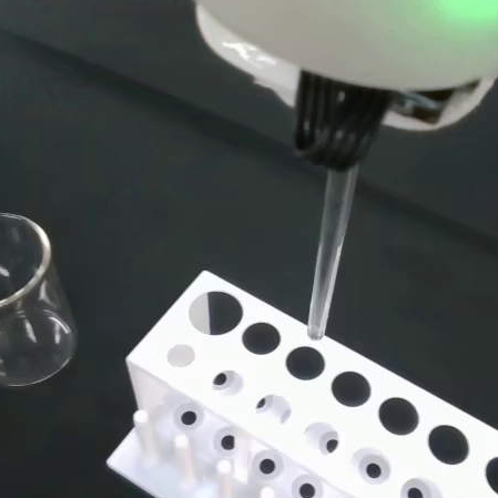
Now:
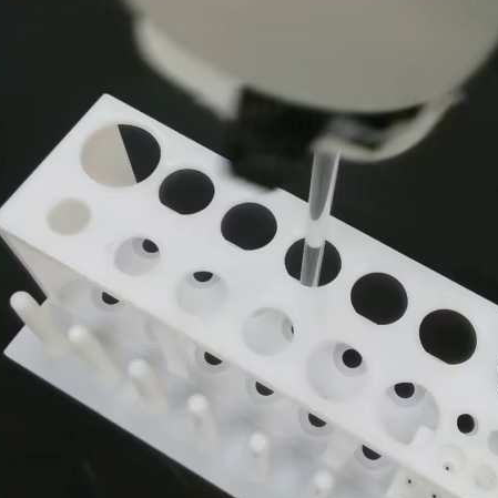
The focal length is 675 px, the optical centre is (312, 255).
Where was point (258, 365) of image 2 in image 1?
[311, 461]
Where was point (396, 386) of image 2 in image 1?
[409, 492]
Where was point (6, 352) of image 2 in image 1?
[108, 461]
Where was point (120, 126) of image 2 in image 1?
[212, 295]
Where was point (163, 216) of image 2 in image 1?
[244, 355]
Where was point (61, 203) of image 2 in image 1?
[174, 345]
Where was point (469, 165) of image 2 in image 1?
[460, 322]
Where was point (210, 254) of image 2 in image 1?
[277, 382]
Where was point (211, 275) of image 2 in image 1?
[263, 404]
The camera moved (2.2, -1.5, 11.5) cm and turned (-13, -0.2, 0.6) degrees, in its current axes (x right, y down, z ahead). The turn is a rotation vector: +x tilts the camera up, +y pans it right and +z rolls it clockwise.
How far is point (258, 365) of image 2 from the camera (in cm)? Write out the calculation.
In image 1: (311, 461)
Lens distortion: small
With the camera's turn undone = (311, 461) rotated by (13, 0.2, -0.6) degrees = (315, 302)
Shift in y = 302 - 365 = -63 px
Pixels from centre = 302 - 255 = 47 px
Depth = (focal length · move down - pixels from centre · move ahead) / shift = (675 · (-1.5) - 47 · 11.5) / (-63) = (-1012.5 - 540.5) / (-63) = -1553 / (-63) = 24.7 cm
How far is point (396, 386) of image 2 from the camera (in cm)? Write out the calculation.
In image 1: (409, 492)
Lens distortion: small
With the camera's turn undone = (409, 492) rotated by (13, 0.2, -0.6) degrees = (408, 329)
Shift in y = 329 - 386 = -57 px
Pixels from centre = 329 - 255 = 74 px
Depth = (focal length · move down - pixels from centre · move ahead) / shift = (675 · (-1.5) - 74 · 11.5) / (-57) = (-1012.5 - 851) / (-57) = -1863.5 / (-57) = 32.7 cm
